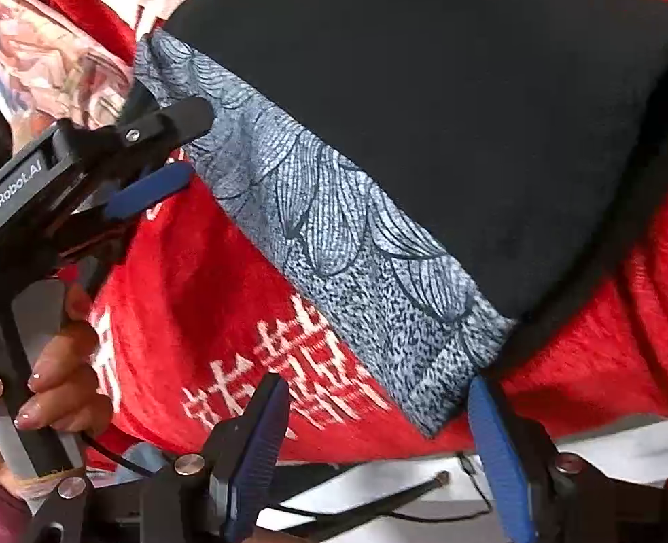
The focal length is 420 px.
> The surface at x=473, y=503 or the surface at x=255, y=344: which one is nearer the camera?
The surface at x=255, y=344.
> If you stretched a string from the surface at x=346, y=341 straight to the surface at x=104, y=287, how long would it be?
About 0.422 metres.
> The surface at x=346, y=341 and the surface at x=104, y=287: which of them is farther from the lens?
The surface at x=104, y=287.
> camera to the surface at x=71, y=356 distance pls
About 0.176 metres.
